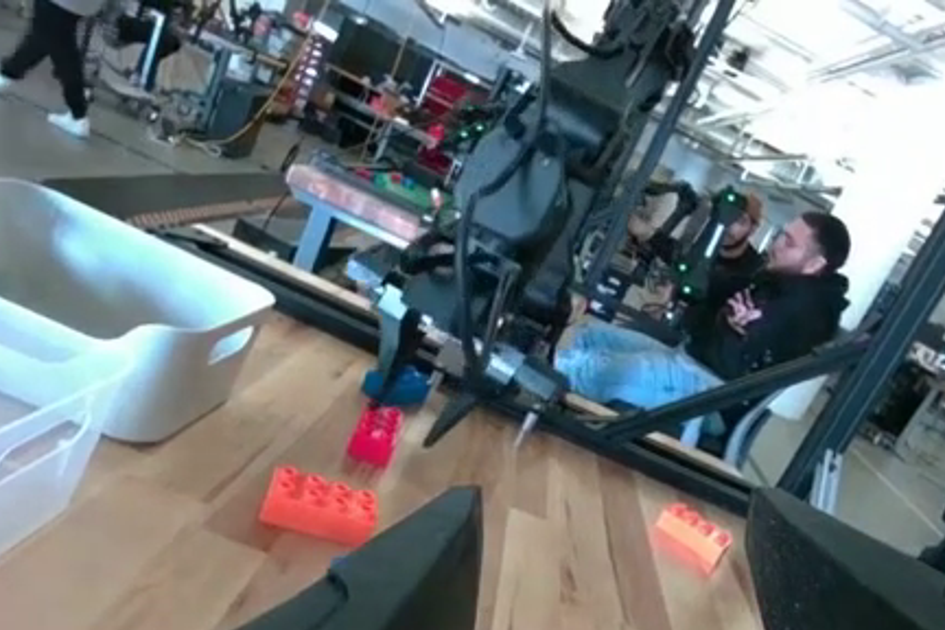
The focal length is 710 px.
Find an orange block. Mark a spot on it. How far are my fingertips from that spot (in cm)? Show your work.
Where the fingertips would meet: pixel (628, 524), depth ≈ 11.0 cm
Orange block: pixel (311, 506), depth ≈ 41.1 cm
Ahead = object depth − fingertip depth = 41.1 − 11.0 = 30.1 cm
Right of the fingertips ≈ -15.6 cm
Down from the fingertips ≈ 4.3 cm
Total distance = √(ahead² + right² + down²) = √(30.1² + (-15.6)² + 4.3²) = 34.2 cm
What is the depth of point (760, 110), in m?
4.568
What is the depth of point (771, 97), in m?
4.539
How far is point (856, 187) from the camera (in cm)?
439.8
